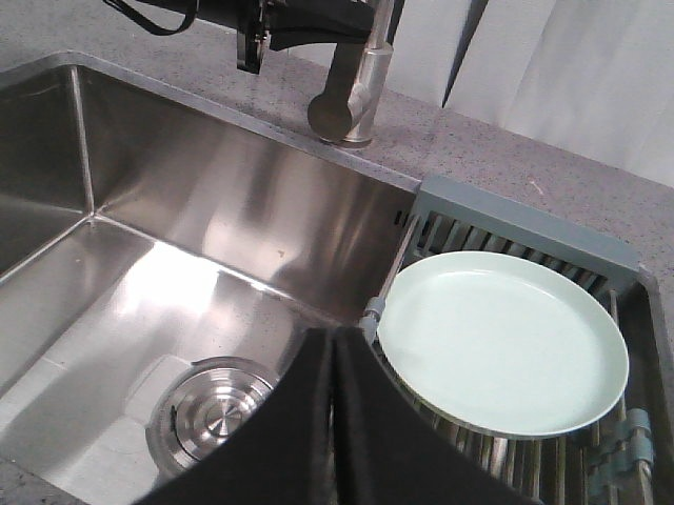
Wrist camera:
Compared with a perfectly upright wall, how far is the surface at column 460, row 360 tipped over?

about 82 degrees

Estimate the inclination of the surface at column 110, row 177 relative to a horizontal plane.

about 88 degrees

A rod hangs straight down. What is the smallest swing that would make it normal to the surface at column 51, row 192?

about 89 degrees

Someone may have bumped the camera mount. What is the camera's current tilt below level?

about 41 degrees

